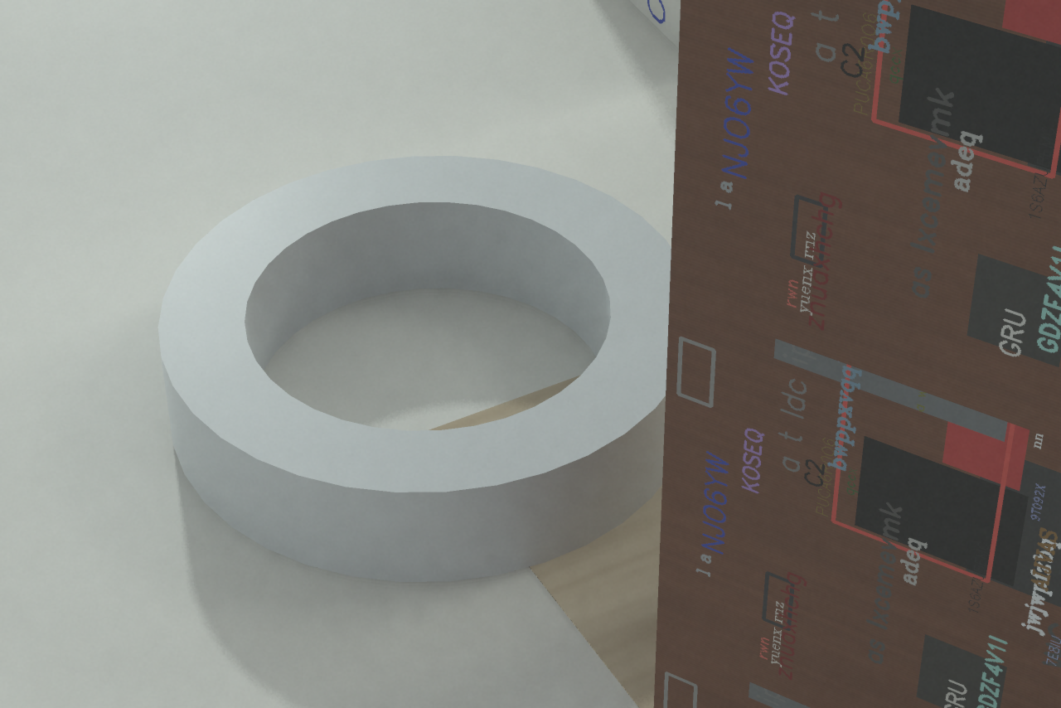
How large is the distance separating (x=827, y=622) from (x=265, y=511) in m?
0.126

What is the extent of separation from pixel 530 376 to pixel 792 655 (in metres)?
0.129

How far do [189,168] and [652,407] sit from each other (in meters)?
0.160

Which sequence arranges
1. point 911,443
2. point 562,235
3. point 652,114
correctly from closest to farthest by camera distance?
1. point 911,443
2. point 562,235
3. point 652,114

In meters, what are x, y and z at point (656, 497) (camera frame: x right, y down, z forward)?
(0.026, 0.029, 0.493)

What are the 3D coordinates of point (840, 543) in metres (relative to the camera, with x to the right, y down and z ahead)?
(0.050, 0.031, 0.390)

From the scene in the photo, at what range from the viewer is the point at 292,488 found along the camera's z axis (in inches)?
18.37

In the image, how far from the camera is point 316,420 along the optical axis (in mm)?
475

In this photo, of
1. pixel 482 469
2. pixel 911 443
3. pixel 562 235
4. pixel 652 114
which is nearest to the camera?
pixel 911 443

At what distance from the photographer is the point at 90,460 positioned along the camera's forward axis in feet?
1.651

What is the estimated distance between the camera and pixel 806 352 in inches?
14.58

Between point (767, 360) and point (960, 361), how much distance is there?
0.033m

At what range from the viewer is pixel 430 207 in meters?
0.532

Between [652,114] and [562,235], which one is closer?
[562,235]

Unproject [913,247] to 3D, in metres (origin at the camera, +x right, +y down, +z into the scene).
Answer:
(0.055, -0.015, 0.348)

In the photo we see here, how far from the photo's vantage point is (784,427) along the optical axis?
0.382 meters

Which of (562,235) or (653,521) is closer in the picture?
(653,521)

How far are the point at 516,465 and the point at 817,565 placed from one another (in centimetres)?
8.6

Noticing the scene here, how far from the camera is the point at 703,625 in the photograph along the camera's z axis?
16.51 inches

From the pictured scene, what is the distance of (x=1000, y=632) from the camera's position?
382mm

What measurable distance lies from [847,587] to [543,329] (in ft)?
0.509

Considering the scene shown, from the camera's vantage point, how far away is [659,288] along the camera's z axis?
50.7cm
